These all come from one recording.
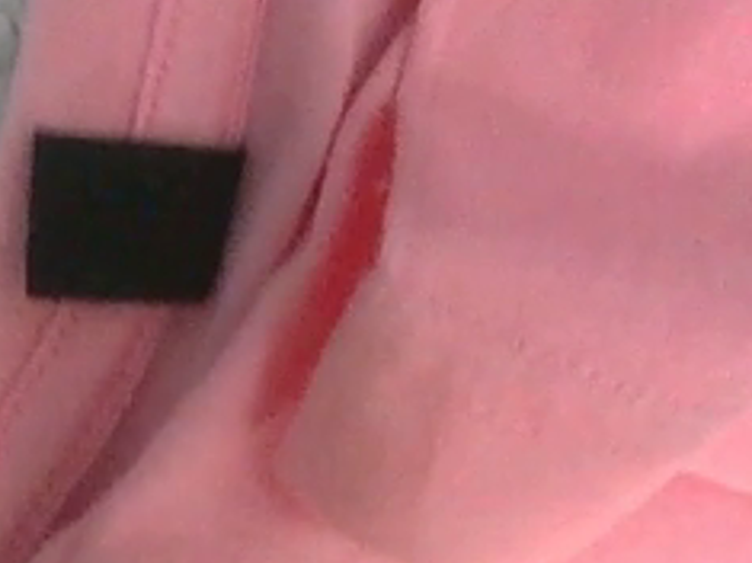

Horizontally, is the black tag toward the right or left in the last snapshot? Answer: left
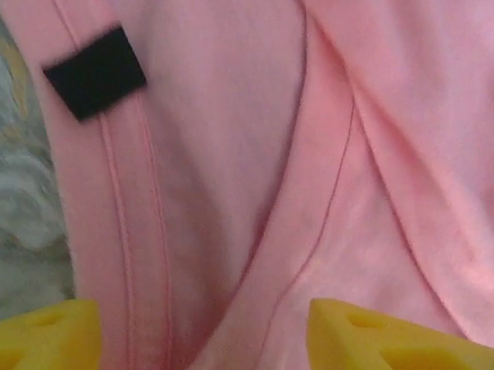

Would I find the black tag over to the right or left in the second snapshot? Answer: left
